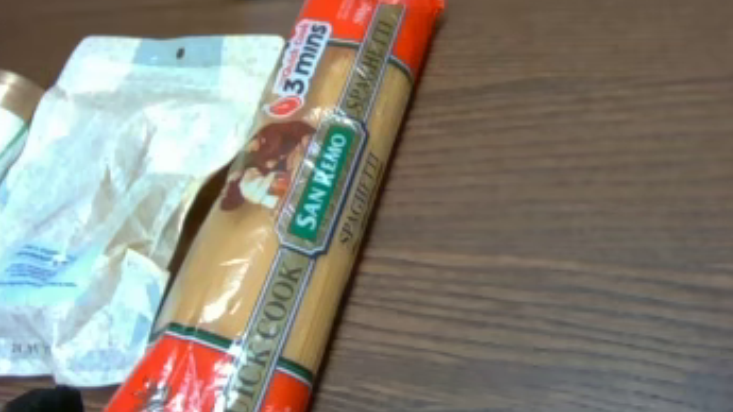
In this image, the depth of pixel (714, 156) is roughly 32.6 centimeters.
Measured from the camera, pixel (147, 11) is 53.4 centimeters away.
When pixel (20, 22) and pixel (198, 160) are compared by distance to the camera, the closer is pixel (198, 160).
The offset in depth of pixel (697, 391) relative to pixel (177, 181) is -11.6 centimeters.
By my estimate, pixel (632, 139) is 34.5 centimeters from the camera.
